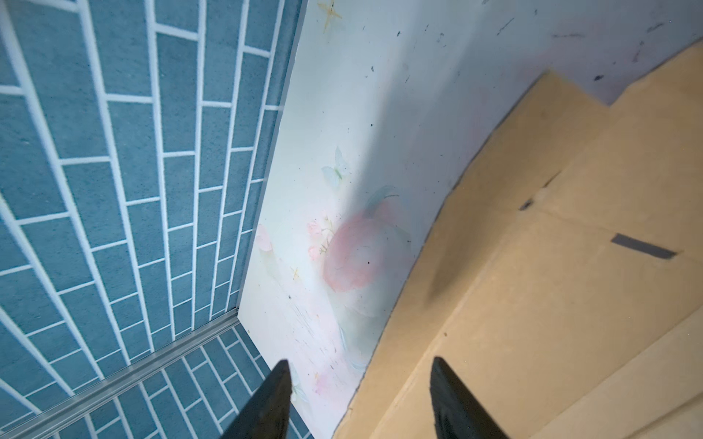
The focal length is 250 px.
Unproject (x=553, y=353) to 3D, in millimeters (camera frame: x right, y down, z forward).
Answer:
(146, 86, 185)

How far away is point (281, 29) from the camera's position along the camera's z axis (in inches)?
11.51

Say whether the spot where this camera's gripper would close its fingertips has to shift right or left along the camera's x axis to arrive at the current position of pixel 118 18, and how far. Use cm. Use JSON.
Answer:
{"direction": "left", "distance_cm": 19.3}

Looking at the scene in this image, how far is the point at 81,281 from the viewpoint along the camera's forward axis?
0.328m

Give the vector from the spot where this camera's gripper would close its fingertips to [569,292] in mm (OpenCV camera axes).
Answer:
(146, -10, 75)

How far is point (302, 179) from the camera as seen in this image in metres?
0.344

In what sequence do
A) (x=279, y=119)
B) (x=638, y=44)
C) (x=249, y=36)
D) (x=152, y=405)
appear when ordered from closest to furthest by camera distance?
1. (x=638, y=44)
2. (x=249, y=36)
3. (x=279, y=119)
4. (x=152, y=405)

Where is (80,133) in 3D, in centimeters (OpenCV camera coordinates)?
(-25.9, -8.5, 23.0)

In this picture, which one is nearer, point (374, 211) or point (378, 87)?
point (378, 87)

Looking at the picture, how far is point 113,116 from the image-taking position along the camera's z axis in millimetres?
239

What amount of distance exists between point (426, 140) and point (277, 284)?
1.209ft

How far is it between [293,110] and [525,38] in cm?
25.1

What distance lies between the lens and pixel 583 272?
16.4 centimetres

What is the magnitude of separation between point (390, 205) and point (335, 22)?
181mm

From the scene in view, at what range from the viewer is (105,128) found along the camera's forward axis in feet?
0.788

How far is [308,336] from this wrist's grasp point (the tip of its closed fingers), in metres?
0.389

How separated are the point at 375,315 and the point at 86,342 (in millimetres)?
478

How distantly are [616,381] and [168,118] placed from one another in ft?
1.497

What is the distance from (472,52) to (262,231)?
0.395 meters

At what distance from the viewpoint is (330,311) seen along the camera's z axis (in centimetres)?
38.7

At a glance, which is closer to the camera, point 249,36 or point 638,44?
point 638,44

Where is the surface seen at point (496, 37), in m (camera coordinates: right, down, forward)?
(0.097, -0.127, 0.174)

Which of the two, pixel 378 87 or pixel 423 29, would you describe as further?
pixel 378 87

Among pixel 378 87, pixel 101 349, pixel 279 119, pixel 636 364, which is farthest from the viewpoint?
pixel 101 349

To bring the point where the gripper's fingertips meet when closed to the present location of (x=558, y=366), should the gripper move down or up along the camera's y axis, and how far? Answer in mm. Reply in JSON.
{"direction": "down", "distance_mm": 45}

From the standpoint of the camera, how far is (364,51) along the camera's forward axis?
0.238 meters

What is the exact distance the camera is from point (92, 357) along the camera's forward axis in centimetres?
43.4
